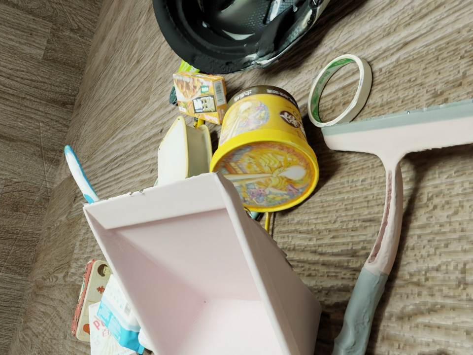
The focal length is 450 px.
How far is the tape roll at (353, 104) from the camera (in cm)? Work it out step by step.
Edges: (340, 55), (340, 123)
True size across the view ≈ 7.6 cm
Size in pixels = 123 − 55 = 68 px
Distance = focal length × true size ÷ size in pixels = 450 × 7.6 ÷ 68 = 50.3 cm
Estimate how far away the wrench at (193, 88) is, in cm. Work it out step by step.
Edges: (172, 89), (208, 89)
True size across the view ≈ 7.4 cm
Size in pixels = 208 − 172 = 36 px
Distance = focal length × true size ÷ size in pixels = 450 × 7.4 ÷ 36 = 92.5 cm
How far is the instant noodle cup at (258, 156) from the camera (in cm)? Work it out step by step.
Edges: (264, 84), (264, 212)
True size across the view ≈ 15.1 cm
Size in pixels = 212 − 84 = 128 px
Distance = focal length × true size ÷ size in pixels = 450 × 15.1 ÷ 128 = 53.1 cm
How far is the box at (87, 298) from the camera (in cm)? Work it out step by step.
Edges: (101, 260), (81, 341)
True size across the view ≈ 18.2 cm
Size in pixels = √((101 − 81)² + (341 − 260)²) = 83 px
Distance = focal length × true size ÷ size in pixels = 450 × 18.2 ÷ 83 = 98.7 cm
